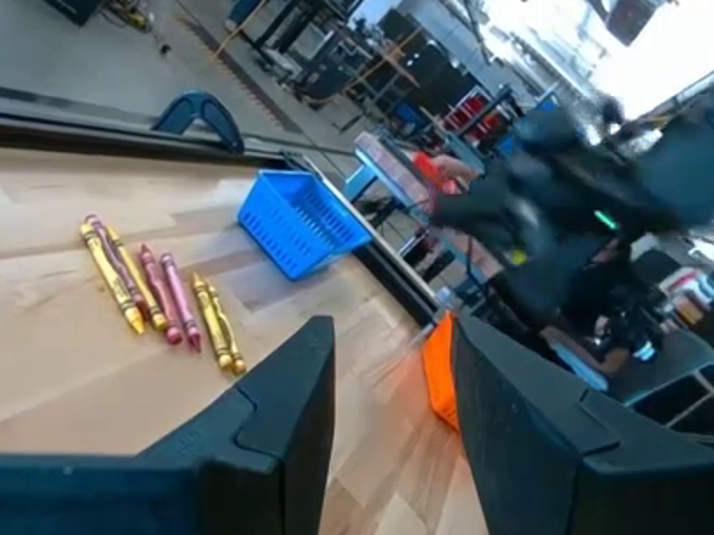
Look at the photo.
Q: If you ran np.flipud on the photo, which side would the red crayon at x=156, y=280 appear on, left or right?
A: left
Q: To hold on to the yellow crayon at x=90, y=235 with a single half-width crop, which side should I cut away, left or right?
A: right
